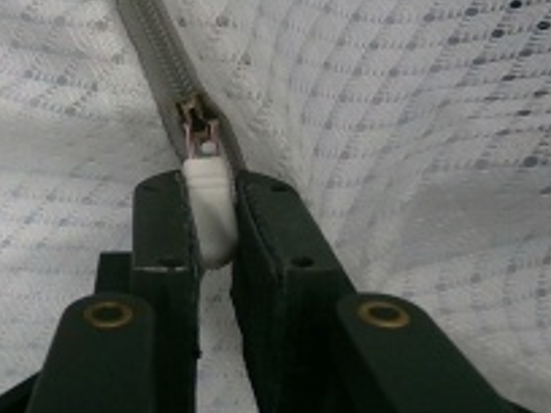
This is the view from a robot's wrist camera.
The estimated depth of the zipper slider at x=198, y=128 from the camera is 9.5 centimeters.
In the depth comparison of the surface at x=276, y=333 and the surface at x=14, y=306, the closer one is the surface at x=276, y=333.
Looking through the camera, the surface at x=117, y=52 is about 12.2 centimeters away.
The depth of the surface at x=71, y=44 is 12.5 centimeters.
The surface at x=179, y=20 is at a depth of 13.0 centimeters.
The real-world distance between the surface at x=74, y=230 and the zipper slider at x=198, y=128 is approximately 4.1 centimeters.
